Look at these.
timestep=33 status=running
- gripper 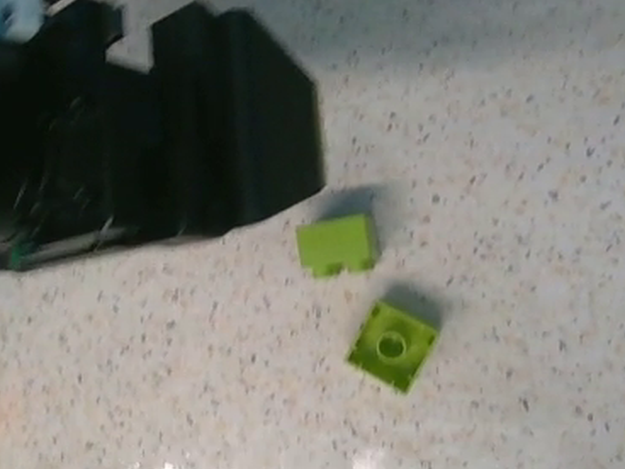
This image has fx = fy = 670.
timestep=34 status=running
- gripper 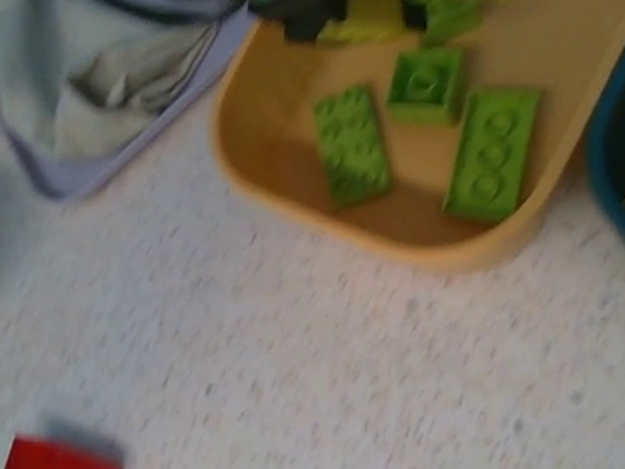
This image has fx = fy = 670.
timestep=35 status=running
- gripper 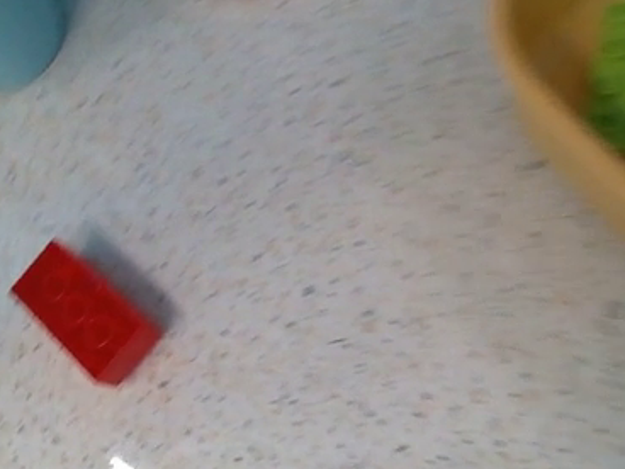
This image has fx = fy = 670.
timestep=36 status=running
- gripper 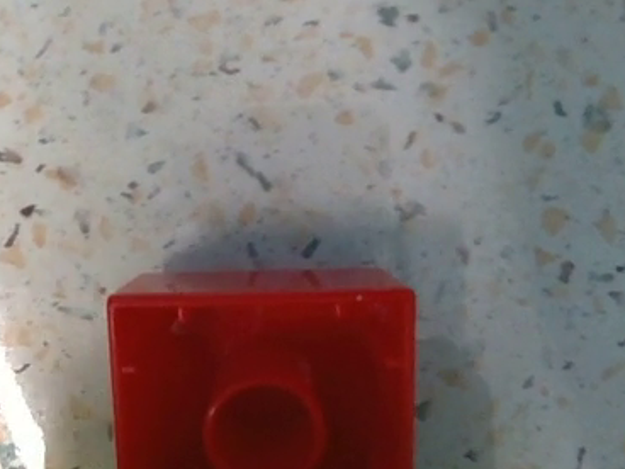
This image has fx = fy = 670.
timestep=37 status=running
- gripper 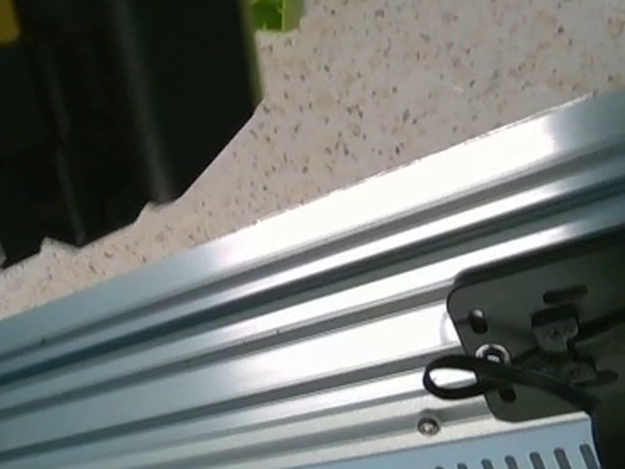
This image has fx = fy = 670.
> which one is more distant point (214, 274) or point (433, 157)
point (214, 274)
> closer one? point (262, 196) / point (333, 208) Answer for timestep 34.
point (262, 196)
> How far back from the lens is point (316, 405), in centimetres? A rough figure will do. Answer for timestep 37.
~33 cm
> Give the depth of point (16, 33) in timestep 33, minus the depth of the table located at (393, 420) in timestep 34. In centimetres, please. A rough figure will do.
-14 cm
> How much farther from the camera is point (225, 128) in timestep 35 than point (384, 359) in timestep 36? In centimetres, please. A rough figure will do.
24 cm
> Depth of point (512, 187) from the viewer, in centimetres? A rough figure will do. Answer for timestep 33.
~31 cm
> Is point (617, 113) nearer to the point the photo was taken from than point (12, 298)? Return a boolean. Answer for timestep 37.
true
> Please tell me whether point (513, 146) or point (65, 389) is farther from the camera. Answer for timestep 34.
point (65, 389)
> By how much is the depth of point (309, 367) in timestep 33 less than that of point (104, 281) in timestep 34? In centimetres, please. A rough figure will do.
7 cm
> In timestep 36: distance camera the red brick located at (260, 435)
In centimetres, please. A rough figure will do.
~7 cm
